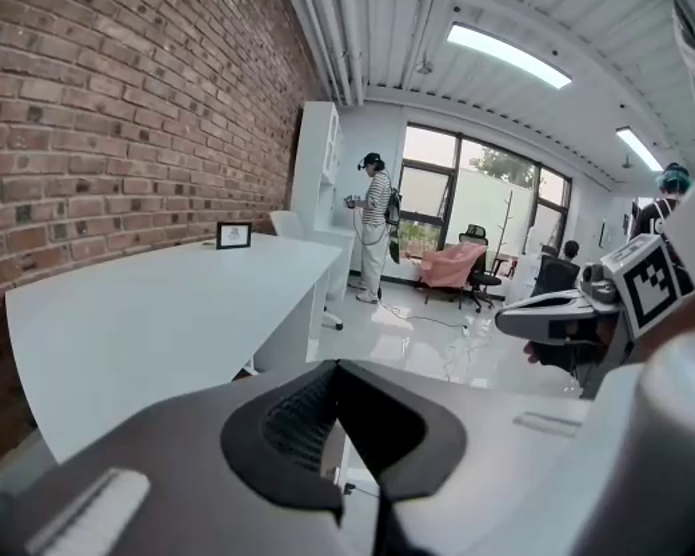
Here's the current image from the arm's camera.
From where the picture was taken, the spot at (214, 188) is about 0.79m away.
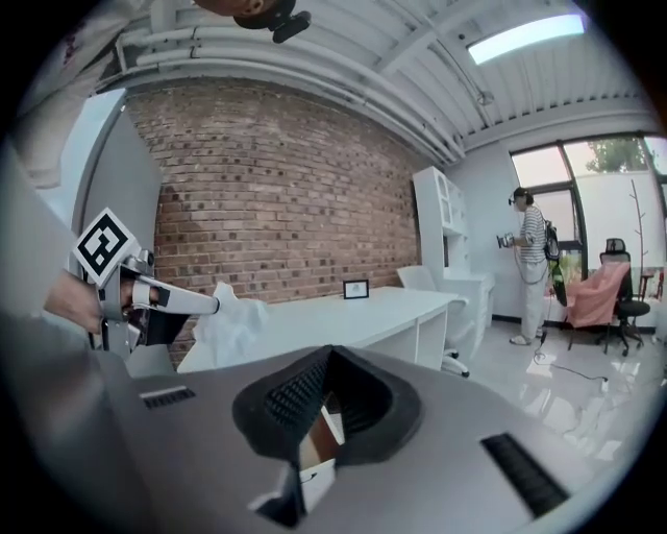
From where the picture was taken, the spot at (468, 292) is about 1.12m away.
